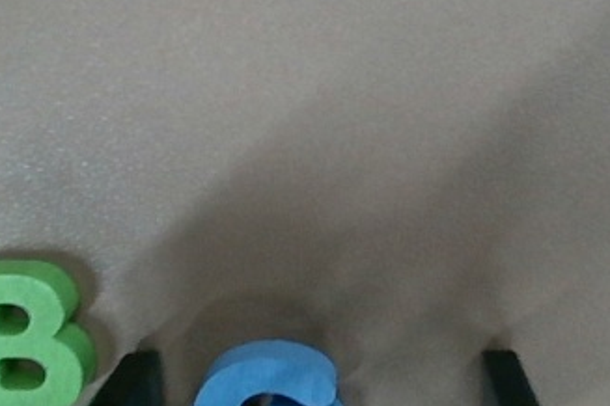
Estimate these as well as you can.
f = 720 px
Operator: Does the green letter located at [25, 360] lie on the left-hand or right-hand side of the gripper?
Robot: left
